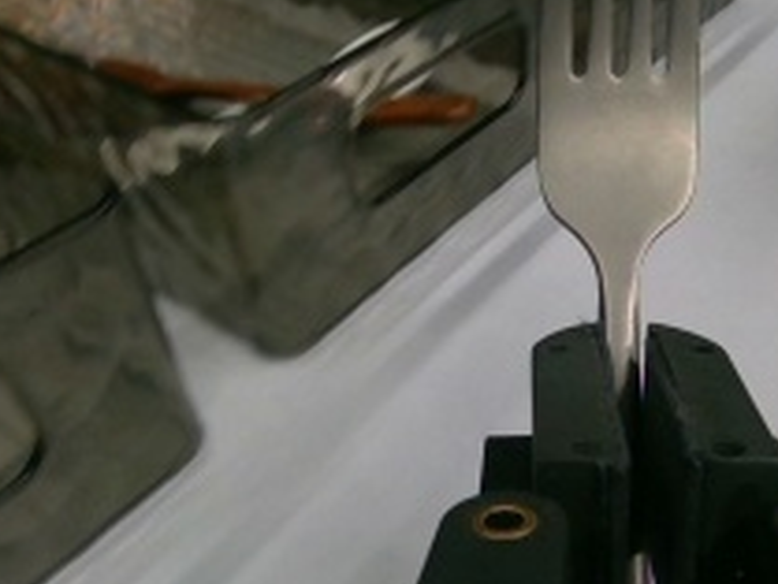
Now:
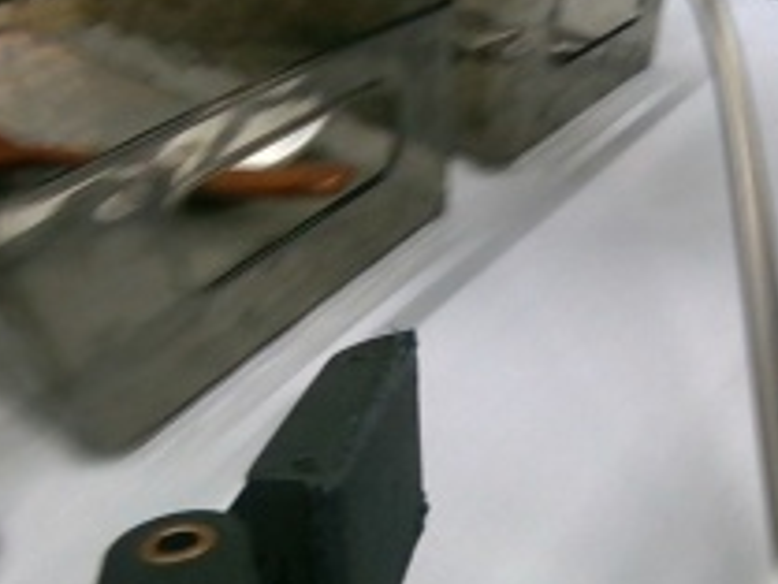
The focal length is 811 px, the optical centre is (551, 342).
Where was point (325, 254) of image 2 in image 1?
[458, 179]
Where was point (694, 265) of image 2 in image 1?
out of view
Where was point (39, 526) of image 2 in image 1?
[233, 416]
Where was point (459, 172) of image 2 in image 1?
hidden
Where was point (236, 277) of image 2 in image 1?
[390, 197]
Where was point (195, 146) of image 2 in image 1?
[369, 77]
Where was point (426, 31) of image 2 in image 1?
out of view
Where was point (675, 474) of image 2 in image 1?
out of view
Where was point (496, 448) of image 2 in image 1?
hidden
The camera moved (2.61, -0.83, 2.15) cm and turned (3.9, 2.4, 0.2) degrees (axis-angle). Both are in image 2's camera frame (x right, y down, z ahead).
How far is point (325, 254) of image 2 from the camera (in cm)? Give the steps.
Match in image 1: (458, 179)
Lens distortion: small
Corrected for the turn = (458, 179) rotated by (-3.9, -2.4, -0.2) degrees = (424, 235)
Shift in x = 424 - 325 = 99 px
Pixels from centre = 424 - 551 = -127 px
Depth = (focal length * move right - pixels from centre * move ahead) / shift = (811 * 2.61 - (-127) * 2.15) / 99 = (2116.71 - (-273.05)) / 99 = 2389.76 / 99 = 24.1 cm
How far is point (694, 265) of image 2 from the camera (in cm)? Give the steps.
Match in image 1: out of view, so can't triangulate
Depth by eye: about 28.5 cm
